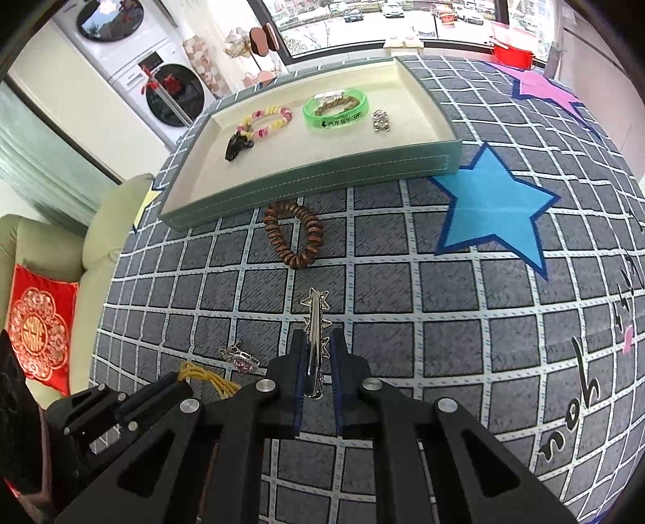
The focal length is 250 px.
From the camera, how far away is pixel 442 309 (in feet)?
0.442

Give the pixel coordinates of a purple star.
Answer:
(544,89)

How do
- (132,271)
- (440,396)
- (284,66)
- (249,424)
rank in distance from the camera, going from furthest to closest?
(284,66), (132,271), (440,396), (249,424)

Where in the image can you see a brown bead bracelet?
(294, 233)

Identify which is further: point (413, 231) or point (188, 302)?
point (188, 302)

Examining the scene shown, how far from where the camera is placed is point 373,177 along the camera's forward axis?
17.9 cm

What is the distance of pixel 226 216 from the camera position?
0.226 meters

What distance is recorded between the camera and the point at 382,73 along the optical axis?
0.779ft

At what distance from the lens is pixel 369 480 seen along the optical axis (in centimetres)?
10.7

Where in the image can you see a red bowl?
[512, 55]

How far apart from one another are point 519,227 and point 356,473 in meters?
0.198

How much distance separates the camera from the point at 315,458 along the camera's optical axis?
0.123m

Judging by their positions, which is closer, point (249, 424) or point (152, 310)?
point (249, 424)

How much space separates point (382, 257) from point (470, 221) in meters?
0.072

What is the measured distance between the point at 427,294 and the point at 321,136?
0.189 meters

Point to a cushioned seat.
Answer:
(40,261)

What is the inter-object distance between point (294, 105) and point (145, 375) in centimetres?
36.8

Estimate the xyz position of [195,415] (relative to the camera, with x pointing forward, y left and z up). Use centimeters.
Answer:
(6.2, 3.7, -4.4)

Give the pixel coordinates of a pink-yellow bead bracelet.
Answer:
(268,118)

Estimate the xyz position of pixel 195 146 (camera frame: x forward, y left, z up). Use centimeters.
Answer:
(27.7, 16.5, 17.6)

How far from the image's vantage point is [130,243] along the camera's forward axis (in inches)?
11.55

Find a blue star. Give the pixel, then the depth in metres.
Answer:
(496, 209), 0.144 metres

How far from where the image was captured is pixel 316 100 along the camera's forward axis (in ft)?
0.797
